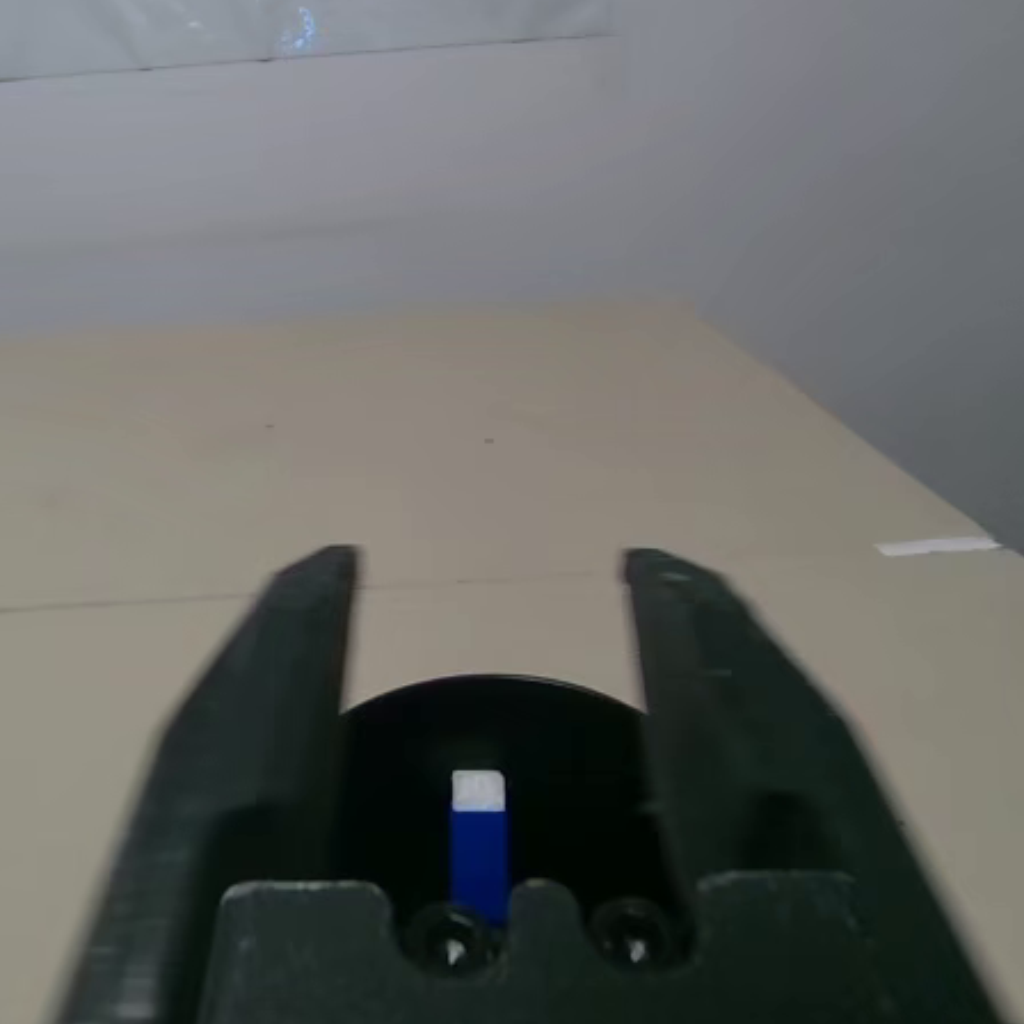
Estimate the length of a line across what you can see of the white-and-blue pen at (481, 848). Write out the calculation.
Real span ~ 1.2 cm
Endpoints: (451, 848), (508, 848)
Span in pixels = 508 - 451 = 57 px
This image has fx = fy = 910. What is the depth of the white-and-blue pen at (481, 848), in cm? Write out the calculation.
Distance from the camera = focal length * real span / span in pixels = 910 * 1.2 / 57 = 19.2 cm
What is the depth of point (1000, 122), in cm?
118.0
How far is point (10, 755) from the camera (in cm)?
36.9
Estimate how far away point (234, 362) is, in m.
0.881
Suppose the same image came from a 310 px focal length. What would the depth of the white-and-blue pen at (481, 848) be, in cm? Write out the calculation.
Distance from the camera = focal length * real span / span in pixels = 310 * 1.2 / 57 = 6.5 cm
